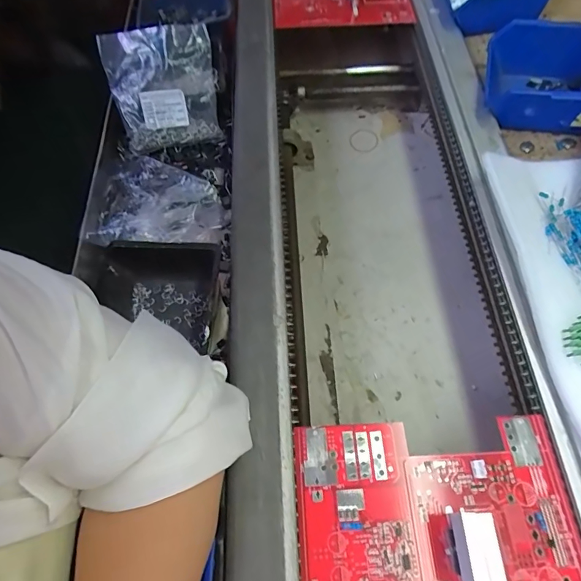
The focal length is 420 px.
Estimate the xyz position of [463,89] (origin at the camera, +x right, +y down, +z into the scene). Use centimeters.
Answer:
(20.1, -23.4, 49.4)

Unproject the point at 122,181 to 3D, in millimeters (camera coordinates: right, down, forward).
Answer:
(-194, -126, 490)

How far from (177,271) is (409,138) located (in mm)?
414

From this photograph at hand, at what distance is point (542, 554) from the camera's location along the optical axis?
298mm

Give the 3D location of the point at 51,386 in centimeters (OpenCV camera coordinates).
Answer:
(-11.6, 4.7, 20.6)

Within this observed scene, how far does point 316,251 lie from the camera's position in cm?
54.7

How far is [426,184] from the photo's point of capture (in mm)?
594

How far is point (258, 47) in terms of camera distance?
58.1cm

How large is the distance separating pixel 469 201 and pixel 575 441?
0.818 feet

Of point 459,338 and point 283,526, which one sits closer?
point 283,526

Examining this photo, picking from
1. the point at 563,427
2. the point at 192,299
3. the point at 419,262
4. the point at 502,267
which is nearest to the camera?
the point at 563,427

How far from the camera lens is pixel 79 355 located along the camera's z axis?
0.217 metres

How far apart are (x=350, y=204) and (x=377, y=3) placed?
1.043ft

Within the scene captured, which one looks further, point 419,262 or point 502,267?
point 419,262

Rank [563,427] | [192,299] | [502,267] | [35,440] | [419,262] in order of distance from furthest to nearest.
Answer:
1. [419,262]
2. [192,299]
3. [502,267]
4. [563,427]
5. [35,440]

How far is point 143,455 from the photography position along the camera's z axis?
23.7cm

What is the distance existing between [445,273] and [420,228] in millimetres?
72

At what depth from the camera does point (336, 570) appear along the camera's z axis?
294mm

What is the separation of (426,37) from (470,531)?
0.596 metres

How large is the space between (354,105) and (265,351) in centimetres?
47.9

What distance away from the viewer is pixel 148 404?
0.236m

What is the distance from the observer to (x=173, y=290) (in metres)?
0.452

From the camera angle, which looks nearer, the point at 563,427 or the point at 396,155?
the point at 563,427
